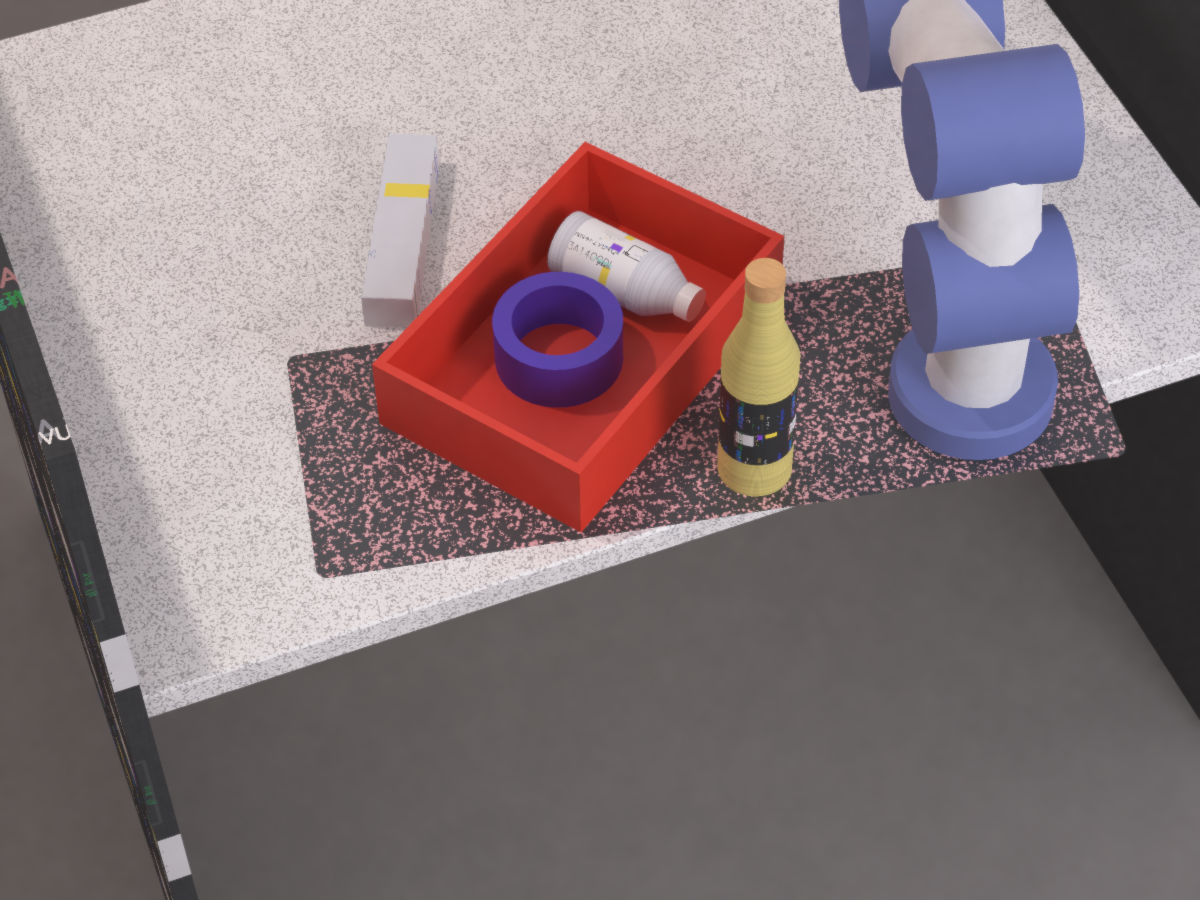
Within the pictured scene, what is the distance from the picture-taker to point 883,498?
294.6cm

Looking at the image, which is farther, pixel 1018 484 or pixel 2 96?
pixel 1018 484

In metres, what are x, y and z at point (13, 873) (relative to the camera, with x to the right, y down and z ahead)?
(-0.602, 0.435, 2.659)

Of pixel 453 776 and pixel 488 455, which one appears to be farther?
pixel 453 776

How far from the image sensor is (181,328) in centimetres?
218.7

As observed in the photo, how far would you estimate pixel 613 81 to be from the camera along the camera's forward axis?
2.367 meters

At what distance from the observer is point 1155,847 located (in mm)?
2662

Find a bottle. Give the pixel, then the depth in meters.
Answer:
(759, 388), 1.963 meters

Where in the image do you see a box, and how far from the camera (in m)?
[401, 230], 2.204 m

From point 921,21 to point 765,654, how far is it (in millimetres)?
966

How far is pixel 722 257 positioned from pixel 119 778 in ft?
3.134

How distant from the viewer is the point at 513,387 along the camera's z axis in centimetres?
212.6

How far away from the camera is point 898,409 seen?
2.098m

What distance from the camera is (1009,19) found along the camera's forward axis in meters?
2.413

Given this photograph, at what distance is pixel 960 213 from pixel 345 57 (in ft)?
2.284

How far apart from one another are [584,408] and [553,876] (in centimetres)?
70.7

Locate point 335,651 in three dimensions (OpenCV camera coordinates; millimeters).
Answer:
(-205, 156, 2005)

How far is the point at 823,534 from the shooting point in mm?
2915
